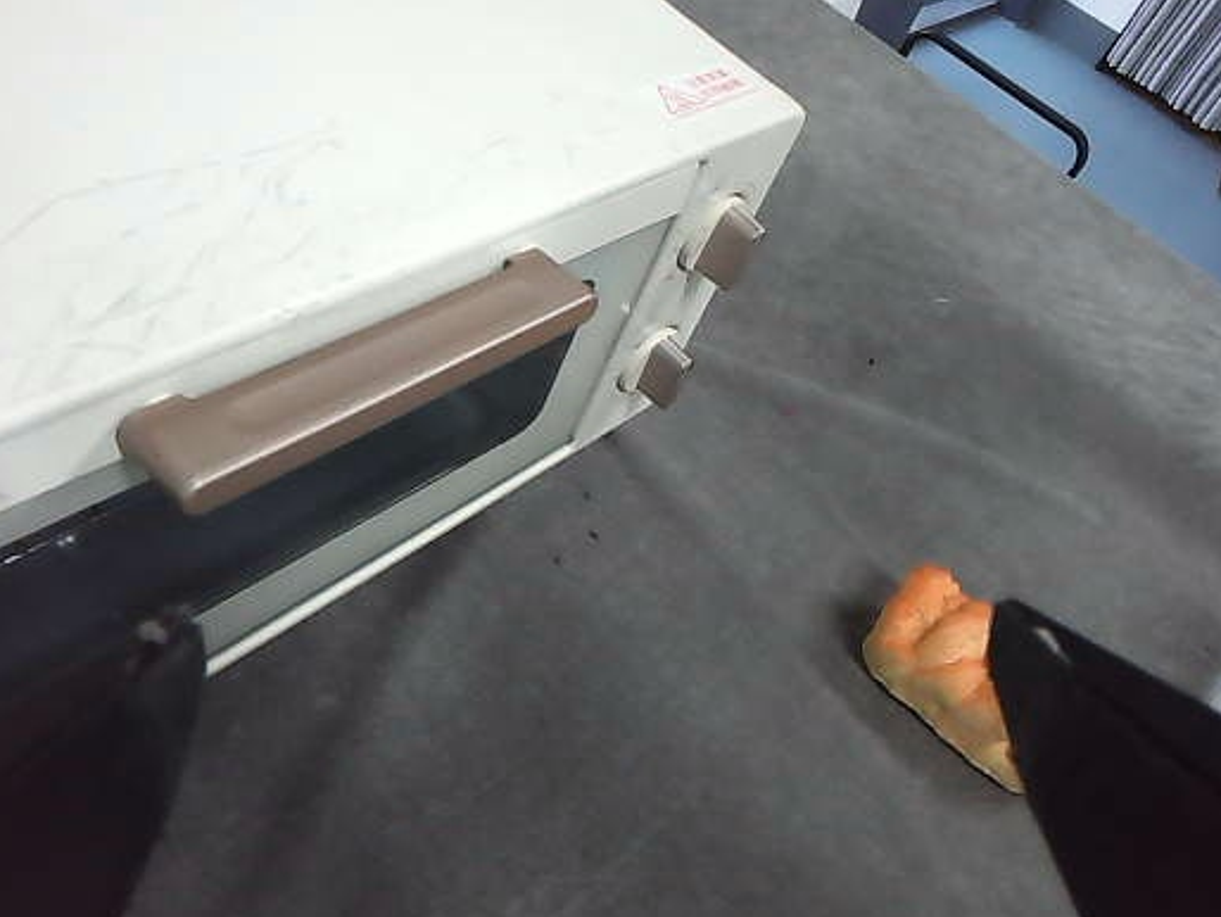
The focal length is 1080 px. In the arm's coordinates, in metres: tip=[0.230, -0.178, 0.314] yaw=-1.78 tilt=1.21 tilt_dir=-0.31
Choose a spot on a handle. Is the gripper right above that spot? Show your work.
Handle: at (357, 381)
Spot straight below the gripper: below the image
Offset right in the image ≈ -0.040 m
Offset up in the image ≈ 0.130 m
Image right, in the arm's axes = (cos(yaw), sin(yaw)) = (cos(-1.78), sin(-1.78)) = (-0.208, -0.978)
Image up, in the arm's axes = (-sin(yaw), cos(yaw)) = (0.978, -0.208)
Move = offset right · image right + offset up · image up = -0.040 · (-0.208, -0.978) + 0.130 · (0.978, -0.208) = (0.135, 0.012) m
New position = tip + move = (0.230, -0.178) + (0.135, 0.012) = (0.365, -0.166) m
Length of the move = √(0.135² + 0.012²) = 0.136 m
Lined up (within 0.02 m)? 0.136 ≥ 0.02, so no
